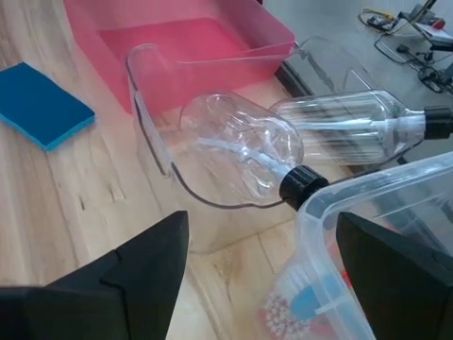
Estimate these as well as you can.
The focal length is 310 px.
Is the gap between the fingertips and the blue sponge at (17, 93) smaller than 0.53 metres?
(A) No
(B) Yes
(B)

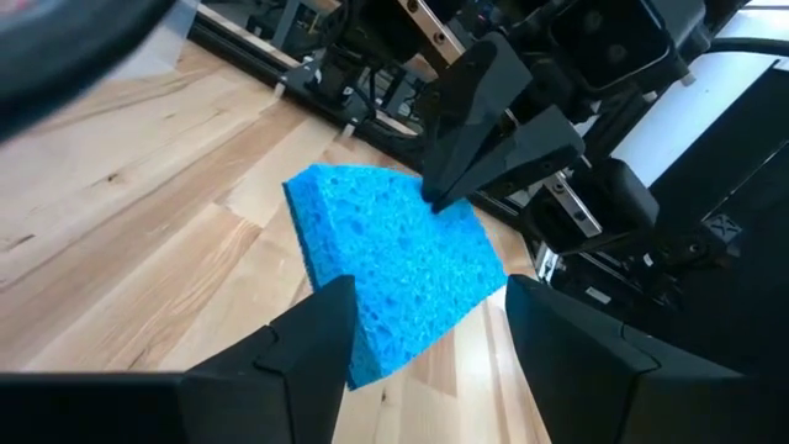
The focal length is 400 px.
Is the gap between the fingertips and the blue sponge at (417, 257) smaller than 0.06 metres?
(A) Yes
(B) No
(A)

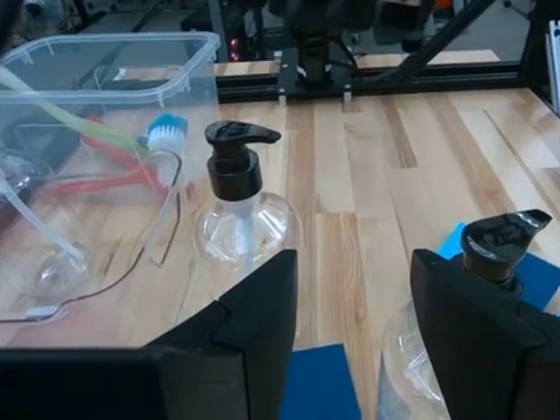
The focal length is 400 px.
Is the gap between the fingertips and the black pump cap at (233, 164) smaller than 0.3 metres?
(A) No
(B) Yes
(B)

